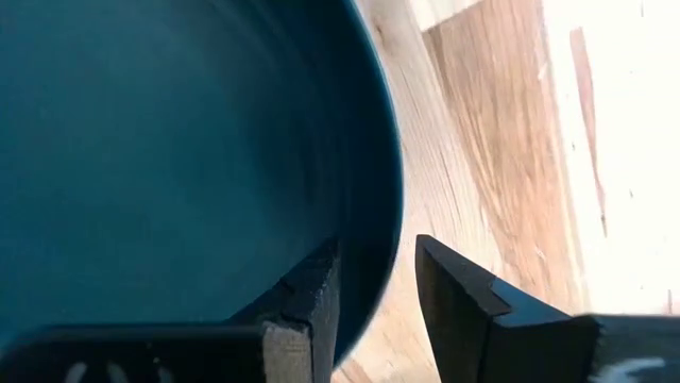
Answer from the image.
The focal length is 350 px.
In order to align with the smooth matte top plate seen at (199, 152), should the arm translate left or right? left
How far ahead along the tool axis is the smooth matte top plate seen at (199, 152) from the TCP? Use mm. roughly 16 mm
